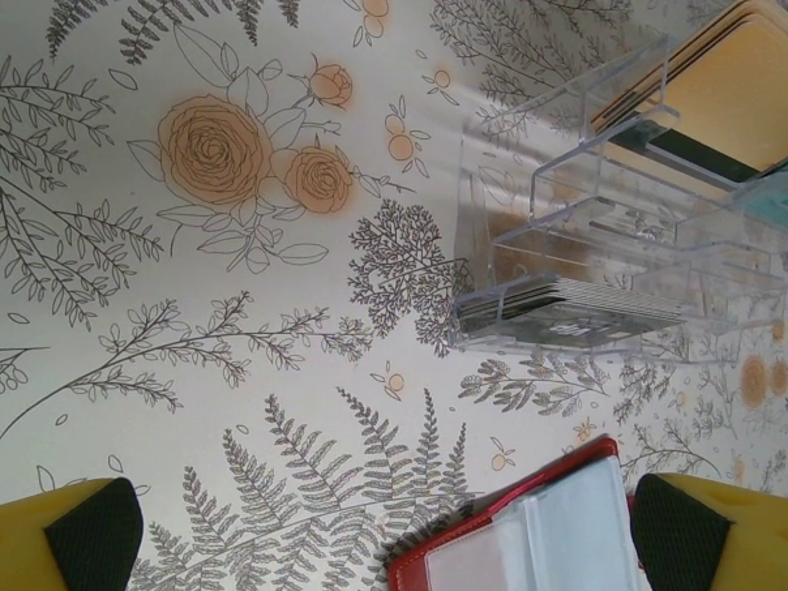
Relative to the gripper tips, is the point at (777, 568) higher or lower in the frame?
In the frame, the point at (777, 568) appears lower than the gripper tips.
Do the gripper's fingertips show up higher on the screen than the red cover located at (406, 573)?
Yes.
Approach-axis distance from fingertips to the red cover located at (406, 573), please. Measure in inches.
That'd be 3.0in.
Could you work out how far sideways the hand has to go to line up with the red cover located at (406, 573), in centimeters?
Approximately 1.1cm to the right.
